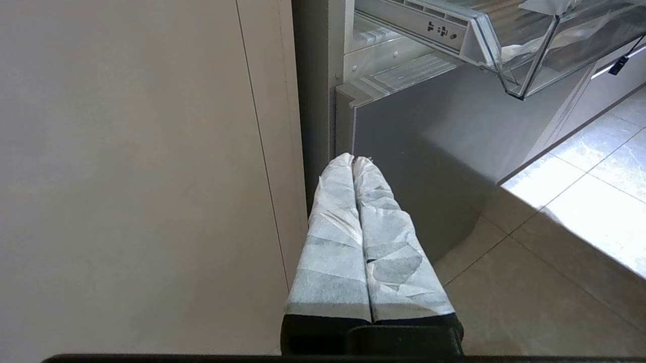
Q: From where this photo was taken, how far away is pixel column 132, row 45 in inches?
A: 12.0 inches
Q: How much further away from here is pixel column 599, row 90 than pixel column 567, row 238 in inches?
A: 7.2 inches
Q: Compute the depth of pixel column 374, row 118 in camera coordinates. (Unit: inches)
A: 17.6 inches
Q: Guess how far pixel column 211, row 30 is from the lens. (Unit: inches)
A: 13.3 inches
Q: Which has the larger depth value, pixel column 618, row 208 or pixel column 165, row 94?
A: pixel column 618, row 208
